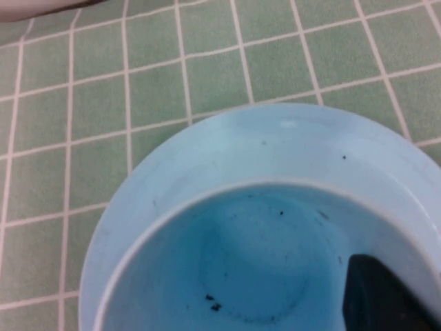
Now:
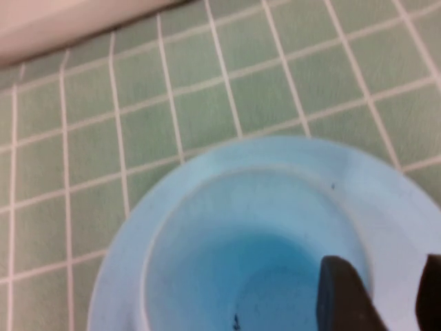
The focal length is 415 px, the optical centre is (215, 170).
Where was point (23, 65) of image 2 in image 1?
[32, 19]
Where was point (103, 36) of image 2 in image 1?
out of view
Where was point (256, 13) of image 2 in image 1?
out of view
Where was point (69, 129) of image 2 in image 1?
[75, 85]
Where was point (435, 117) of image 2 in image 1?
out of view
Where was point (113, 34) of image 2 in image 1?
out of view
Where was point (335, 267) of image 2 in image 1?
on the gripper
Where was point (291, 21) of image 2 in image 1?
out of view
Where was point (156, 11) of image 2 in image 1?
out of view
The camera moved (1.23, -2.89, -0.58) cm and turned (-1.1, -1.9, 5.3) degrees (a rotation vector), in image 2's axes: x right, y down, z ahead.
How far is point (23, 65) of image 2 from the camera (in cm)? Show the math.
Match in image 1: (32, 19)
Lens distortion: small
With the camera's turn undone = (32, 19) rotated by (1.1, 1.9, -5.3) degrees = (34, 29)
Parallax in y = 29 - 65 = -36 px
Pixels from centre = 29 - 170 = -141 px
Depth = (focal length * move down - pixels from centre * move ahead) / parallax = (415 * (-2.89) - (-141) * (-0.58)) / (-36) = (-1199.35 - 81.78) / (-36) = -1281.13 / (-36) = 35.6 cm
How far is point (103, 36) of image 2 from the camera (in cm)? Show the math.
Match in image 1: out of view, so can't triangulate
Estimated depth ≈ 35.3 cm
